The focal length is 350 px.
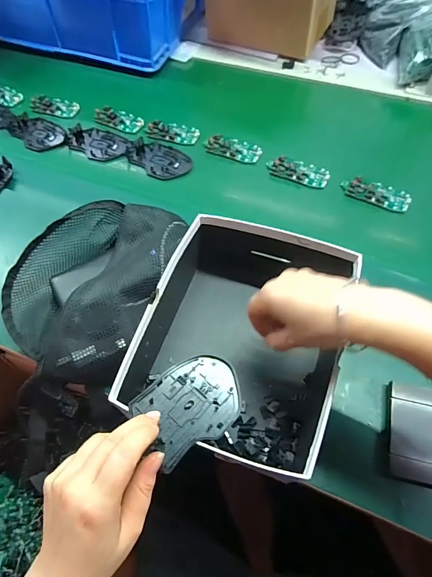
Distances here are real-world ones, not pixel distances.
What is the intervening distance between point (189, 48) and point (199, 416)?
0.796m

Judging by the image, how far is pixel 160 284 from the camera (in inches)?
14.69

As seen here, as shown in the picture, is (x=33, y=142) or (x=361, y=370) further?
(x=33, y=142)

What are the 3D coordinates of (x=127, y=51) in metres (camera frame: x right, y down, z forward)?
(-0.179, -0.456, 0.729)

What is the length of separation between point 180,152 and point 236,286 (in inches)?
11.05

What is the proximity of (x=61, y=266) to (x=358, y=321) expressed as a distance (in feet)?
1.188

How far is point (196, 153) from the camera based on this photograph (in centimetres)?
62.2

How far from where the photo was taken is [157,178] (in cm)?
58.7

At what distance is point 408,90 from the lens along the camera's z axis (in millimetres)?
720

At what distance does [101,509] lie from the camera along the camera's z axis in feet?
0.674

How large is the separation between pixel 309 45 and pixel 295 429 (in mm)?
728

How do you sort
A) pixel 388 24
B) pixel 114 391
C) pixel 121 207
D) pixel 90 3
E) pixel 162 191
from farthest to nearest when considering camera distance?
pixel 388 24, pixel 90 3, pixel 162 191, pixel 121 207, pixel 114 391

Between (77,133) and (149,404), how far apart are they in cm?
54.5

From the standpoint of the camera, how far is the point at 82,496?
0.209 meters

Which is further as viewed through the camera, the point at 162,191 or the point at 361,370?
the point at 162,191

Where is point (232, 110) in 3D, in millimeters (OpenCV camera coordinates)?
(34, -429, 928)

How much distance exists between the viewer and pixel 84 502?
0.671 ft

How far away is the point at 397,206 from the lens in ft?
1.839

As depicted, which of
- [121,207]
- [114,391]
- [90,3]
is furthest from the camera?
[90,3]

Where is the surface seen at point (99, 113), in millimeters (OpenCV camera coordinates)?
(-215, -310, 654)

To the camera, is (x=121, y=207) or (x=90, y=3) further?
(x=90, y=3)

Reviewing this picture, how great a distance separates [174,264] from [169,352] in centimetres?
11.0

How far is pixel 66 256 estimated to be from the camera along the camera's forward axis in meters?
0.445
